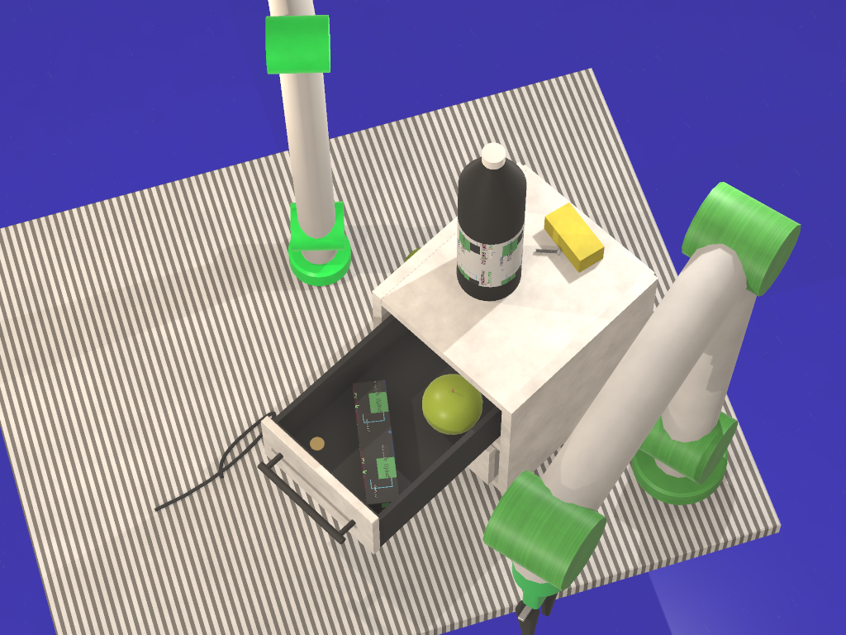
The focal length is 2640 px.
measured depth of the block at (573, 237):
3.57 metres
measured depth of the box at (376, 444):
3.55 metres
measured depth of pixel (694, 460):
3.60 metres
measured depth of the bottle at (491, 225):
3.38 metres
measured depth of pixel (677, 234):
4.71 metres
measured depth of pixel (449, 257):
3.59 metres
pixel (577, 218) depth estimate:
3.58 metres
